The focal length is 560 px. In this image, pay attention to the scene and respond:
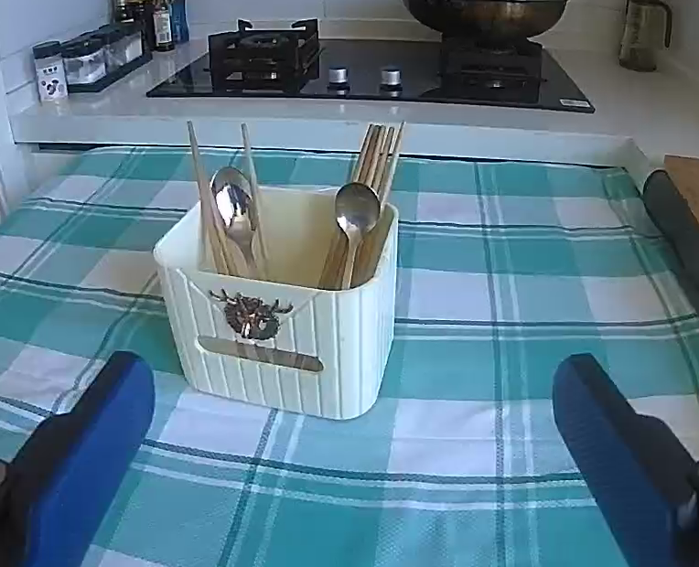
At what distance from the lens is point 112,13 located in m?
1.102

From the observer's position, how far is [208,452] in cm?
39.3

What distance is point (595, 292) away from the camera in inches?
20.93

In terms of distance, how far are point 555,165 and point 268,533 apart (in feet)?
2.075

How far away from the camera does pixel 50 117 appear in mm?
843

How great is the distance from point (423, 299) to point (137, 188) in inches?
17.19

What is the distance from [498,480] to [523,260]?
28.2 cm

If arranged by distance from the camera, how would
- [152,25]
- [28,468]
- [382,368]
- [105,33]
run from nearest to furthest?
[28,468], [382,368], [105,33], [152,25]

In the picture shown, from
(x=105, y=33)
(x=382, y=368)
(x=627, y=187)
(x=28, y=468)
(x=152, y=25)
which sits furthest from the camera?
(x=152, y=25)

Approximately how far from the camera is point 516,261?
58.2 cm

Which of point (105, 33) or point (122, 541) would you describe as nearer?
point (122, 541)

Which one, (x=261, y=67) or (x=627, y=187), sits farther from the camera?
(x=261, y=67)

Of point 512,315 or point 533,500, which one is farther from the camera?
point 512,315

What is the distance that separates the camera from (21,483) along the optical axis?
0.080 metres

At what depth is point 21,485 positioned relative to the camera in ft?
0.261

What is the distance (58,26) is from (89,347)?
0.793 m

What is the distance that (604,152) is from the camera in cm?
73.6

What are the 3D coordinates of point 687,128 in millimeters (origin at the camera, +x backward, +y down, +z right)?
(-745, -225, 535)

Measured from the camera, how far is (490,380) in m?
0.449

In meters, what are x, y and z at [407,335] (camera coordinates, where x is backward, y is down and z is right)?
(-0.497, 0.046, 0.051)

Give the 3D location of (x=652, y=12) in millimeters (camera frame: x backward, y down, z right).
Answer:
(-958, -548, 648)

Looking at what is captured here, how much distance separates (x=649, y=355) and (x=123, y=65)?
3.505 ft

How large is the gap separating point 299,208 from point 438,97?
1.557 ft
